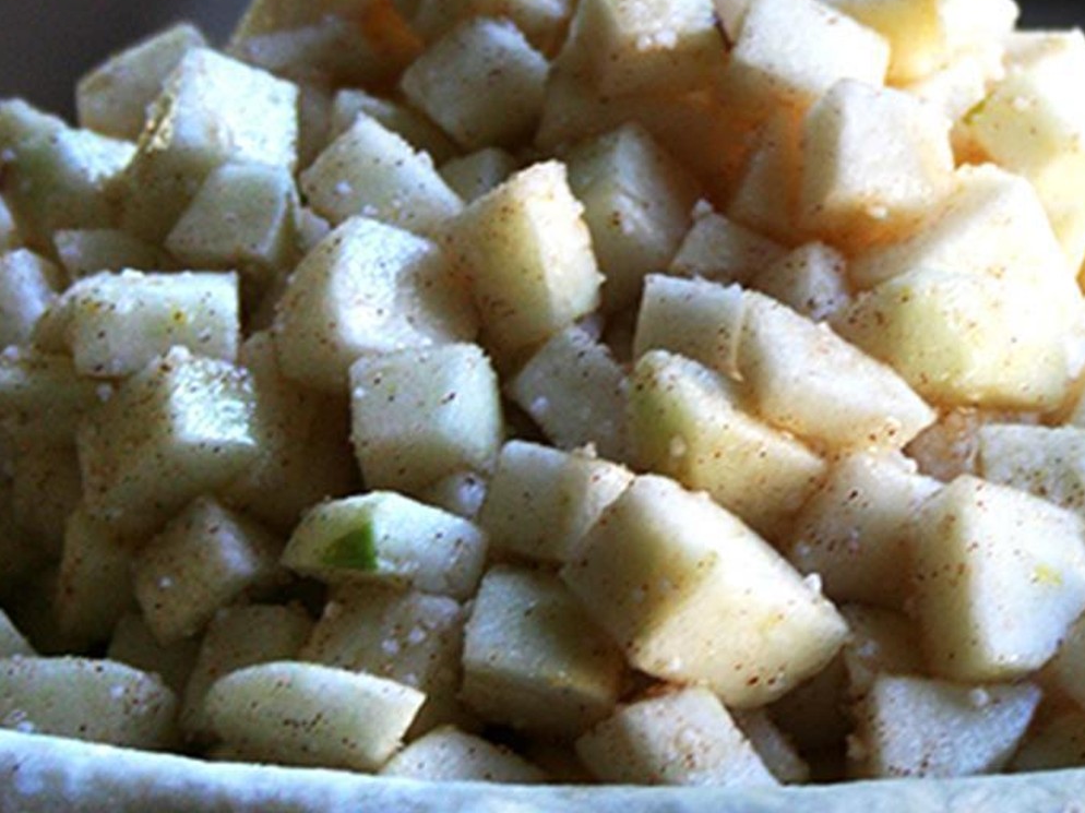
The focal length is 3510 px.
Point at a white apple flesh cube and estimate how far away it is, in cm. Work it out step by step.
Position in the image: (700, 595)
Endpoints: (592, 530), (820, 666)
Span in the image = sqrt((820 - 592)**2 + (666 - 530)**2) = 265 px
Physical span ~ 2.0 cm
Depth = focal length * physical span / span in the image = 3510 * 2.0 / 265 = 26.5 cm
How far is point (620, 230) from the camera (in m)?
0.30
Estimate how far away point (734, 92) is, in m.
0.31
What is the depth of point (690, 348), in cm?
28.9
